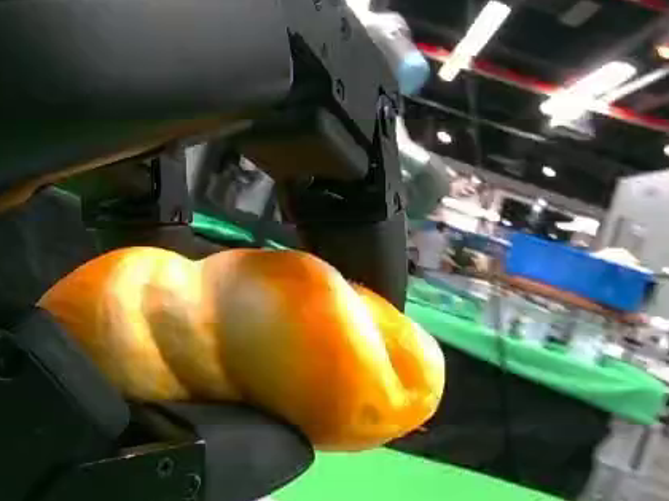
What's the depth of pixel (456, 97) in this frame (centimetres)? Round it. Estimated at 619 cm.
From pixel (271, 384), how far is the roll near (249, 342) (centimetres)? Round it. I get 1 cm.
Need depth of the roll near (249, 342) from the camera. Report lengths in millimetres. Depth: 116 mm.
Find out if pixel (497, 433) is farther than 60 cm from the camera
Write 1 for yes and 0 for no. 1
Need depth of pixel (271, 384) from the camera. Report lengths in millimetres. Estimated at 116 mm.
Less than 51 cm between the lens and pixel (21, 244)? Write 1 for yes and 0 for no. 0
